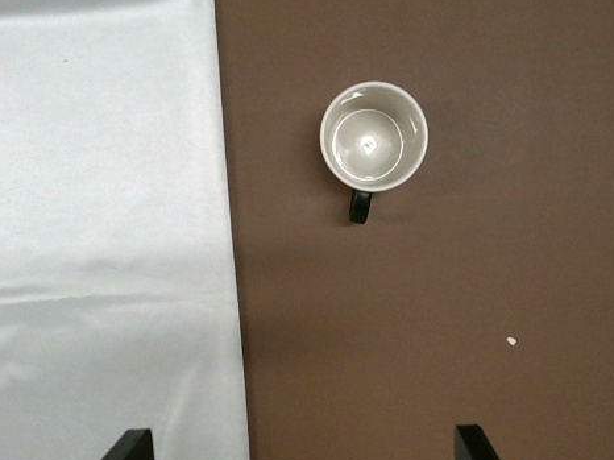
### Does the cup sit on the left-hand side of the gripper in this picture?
No.

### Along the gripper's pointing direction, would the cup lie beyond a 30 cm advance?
Yes.

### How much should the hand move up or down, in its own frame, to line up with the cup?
13.4 cm up.

